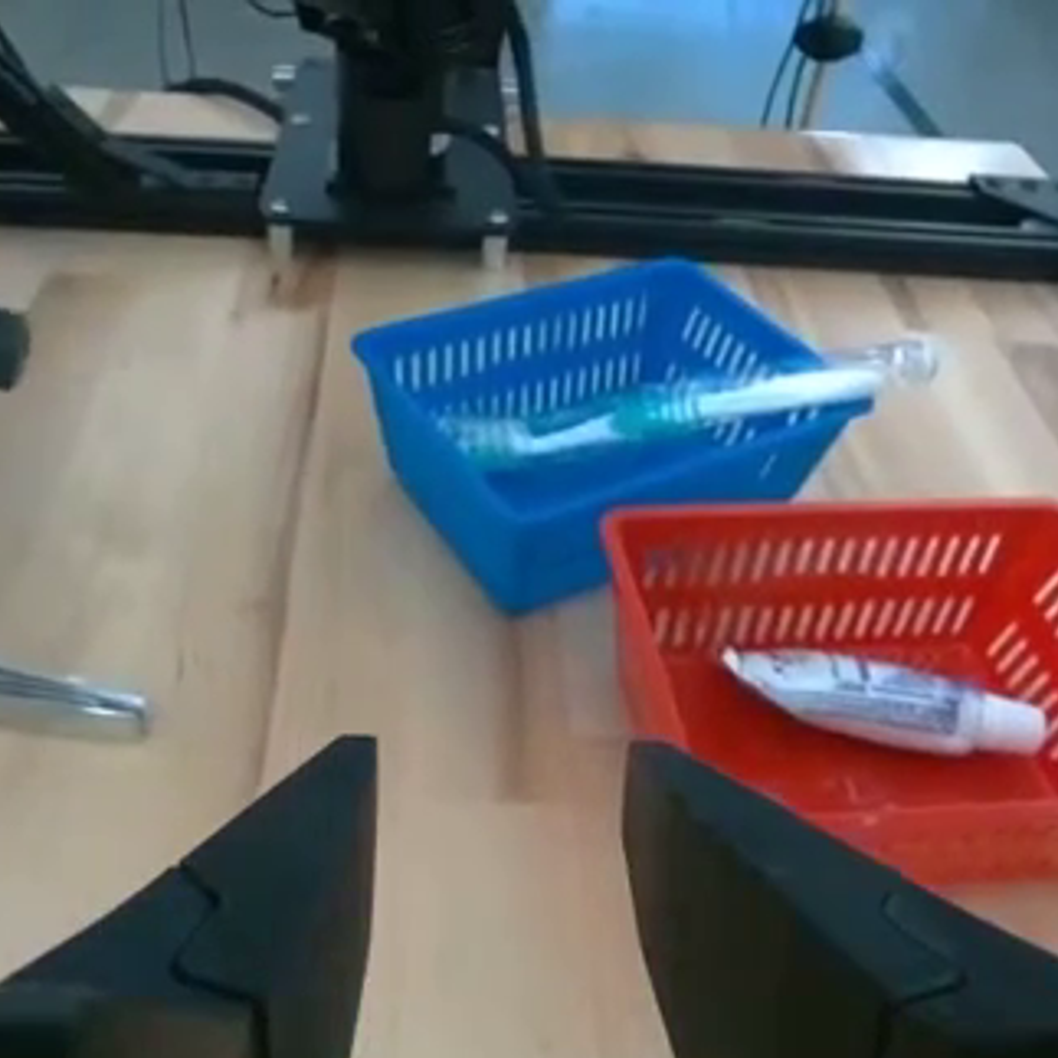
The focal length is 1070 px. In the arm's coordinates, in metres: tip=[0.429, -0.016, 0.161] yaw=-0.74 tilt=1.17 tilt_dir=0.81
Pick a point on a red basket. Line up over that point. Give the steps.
Red basket: pixel (971, 591)
Where the gripper would land: below the image
Error right in the image ≈ 0.177 m
Error up in the image ≈ 0.186 m
Image right, in the arm's axes = (cos(yaw), sin(yaw)) = (cos(-0.74), sin(-0.74)) = (0.738, -0.674)
Image up, in the arm's axes = (-sin(yaw), cos(yaw)) = (0.674, 0.738)
Move = error right * image right + error up * image up = 0.177 * (0.738, -0.674) + 0.186 * (0.674, 0.738) = (0.256, 0.018) m
Goal = tip + move = (0.429, -0.016) + (0.256, 0.018) = (0.685, 0.002) m
Length of the move = sqrt(0.256^2 + 0.018^2) = 0.257 m
Already lined up (within 0.02 m)? 0.257 >= 0.02, so no
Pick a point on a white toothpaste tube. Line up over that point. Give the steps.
White toothpaste tube: pixel (899, 705)
Where the gripper would land: below the image
Error right in the image ≈ 0.139 m
Error up in the image ≈ 0.139 m
Image right, in the arm's axes = (cos(yaw), sin(yaw)) = (cos(-0.74), sin(-0.74)) = (0.738, -0.674)
Image up, in the arm's axes = (-sin(yaw), cos(yaw)) = (0.674, 0.738)
Move = error right * image right + error up * image up = 0.139 * (0.738, -0.674) + 0.139 * (0.674, 0.738) = (0.196, 0.009) m
Goal = tip + move = (0.429, -0.016) + (0.196, 0.009) = (0.625, -0.007) m
Length of the move = sqrt(0.196^2 + 0.009^2) = 0.196 m
Already lined up (within 0.02 m)? 0.196 >= 0.02, so no
